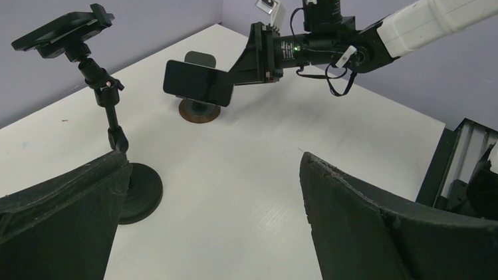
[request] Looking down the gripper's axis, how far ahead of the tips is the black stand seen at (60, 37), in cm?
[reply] 17.3
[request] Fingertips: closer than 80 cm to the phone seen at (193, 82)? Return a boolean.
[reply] True
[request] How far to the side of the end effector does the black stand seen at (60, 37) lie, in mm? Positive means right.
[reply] -165
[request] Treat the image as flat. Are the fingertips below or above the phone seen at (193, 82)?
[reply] Below
